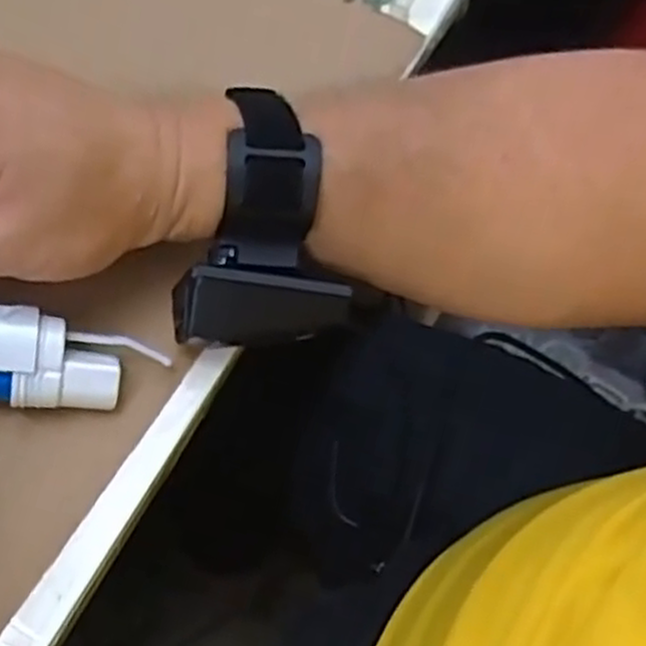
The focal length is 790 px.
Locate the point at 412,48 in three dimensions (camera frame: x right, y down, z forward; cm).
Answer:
(3.9, -12.9, 43.0)

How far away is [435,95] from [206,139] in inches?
3.54

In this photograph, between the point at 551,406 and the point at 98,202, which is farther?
the point at 551,406

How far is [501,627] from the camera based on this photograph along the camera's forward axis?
0.318 m

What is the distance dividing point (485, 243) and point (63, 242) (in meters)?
0.159

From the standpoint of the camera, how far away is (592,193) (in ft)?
1.056

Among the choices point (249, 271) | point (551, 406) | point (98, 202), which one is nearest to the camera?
point (98, 202)

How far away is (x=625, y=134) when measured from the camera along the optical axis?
323 mm

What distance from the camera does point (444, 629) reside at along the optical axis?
35.3 cm

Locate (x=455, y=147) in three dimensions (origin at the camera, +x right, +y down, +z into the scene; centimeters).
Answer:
(4.5, -6.1, 32.0)

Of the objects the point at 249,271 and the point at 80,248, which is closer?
the point at 80,248

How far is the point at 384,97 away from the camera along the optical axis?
0.334 m

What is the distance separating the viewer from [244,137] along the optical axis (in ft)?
1.004

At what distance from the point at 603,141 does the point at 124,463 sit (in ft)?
0.705

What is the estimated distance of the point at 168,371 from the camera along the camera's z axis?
0.330 meters

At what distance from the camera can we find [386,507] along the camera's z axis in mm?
513

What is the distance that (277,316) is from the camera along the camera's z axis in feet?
1.078

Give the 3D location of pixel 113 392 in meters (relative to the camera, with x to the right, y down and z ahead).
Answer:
(-0.085, 0.028, 0.311)

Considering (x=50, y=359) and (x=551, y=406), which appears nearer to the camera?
(x=50, y=359)

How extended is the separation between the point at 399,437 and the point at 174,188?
0.886 ft

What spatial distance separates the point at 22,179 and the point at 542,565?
0.805ft

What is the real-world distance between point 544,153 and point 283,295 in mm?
105

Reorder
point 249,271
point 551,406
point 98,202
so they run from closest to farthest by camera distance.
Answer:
point 98,202, point 249,271, point 551,406
